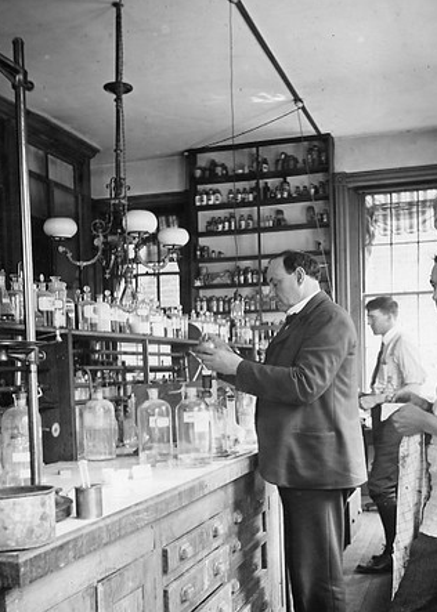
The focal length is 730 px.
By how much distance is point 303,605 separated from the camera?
2638 mm

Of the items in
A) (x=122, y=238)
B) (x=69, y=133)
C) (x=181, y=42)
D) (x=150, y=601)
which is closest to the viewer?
(x=150, y=601)

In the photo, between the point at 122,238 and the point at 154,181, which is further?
the point at 154,181

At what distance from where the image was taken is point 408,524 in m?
2.43

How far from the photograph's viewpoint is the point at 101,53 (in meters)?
5.00

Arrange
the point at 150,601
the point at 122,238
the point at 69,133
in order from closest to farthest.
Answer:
the point at 150,601
the point at 122,238
the point at 69,133

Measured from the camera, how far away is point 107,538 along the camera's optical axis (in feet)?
5.35

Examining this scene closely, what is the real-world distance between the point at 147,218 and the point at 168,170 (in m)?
2.94

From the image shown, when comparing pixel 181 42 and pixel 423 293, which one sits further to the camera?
pixel 423 293

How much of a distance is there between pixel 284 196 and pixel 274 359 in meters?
4.52

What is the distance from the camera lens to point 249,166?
24.0 ft

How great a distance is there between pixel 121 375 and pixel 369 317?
1.94 meters

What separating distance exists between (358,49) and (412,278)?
8.83 ft

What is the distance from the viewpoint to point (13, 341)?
1.56m

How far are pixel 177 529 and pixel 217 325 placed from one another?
2.73 metres

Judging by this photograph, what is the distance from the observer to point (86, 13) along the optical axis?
4.40 meters

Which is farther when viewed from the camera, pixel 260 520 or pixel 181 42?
pixel 181 42

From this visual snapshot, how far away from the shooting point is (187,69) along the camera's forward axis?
5312mm

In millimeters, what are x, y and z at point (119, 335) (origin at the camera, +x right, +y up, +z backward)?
(-396, -117, -2943)

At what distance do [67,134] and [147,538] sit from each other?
5.46 metres

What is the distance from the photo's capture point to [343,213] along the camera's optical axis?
275 inches

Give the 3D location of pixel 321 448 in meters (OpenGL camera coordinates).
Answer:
(0.37, -0.51, -2.59)

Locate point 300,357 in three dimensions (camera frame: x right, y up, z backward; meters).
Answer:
(0.30, -0.18, -2.62)
